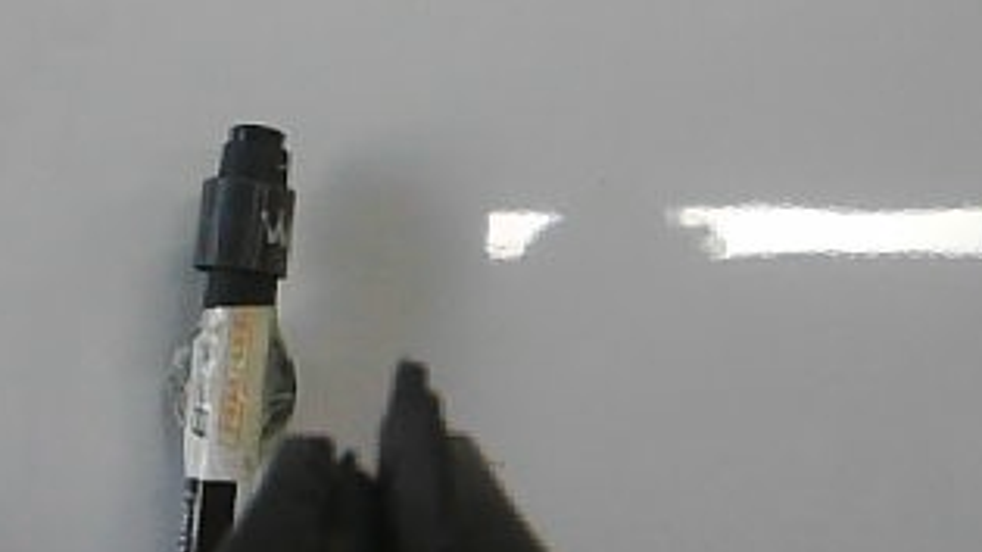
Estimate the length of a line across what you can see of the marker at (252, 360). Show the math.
True size ≈ 2.3 cm
Opposite edges: (189, 358), (289, 362)
Apparent size = √((289 − 189)² + (362 − 358)²) = 100 px
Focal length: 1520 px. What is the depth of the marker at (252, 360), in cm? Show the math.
Depth = focal length × true size / apparent size = 1520 × 2.3 / 100 = 35.0 cm
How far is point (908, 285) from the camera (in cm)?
37.0
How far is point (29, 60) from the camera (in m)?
0.380
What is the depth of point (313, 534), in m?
0.106
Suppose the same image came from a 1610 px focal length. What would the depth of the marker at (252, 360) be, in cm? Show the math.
Depth = focal length × true size / apparent size = 1610 × 2.3 / 100 = 37.0 cm
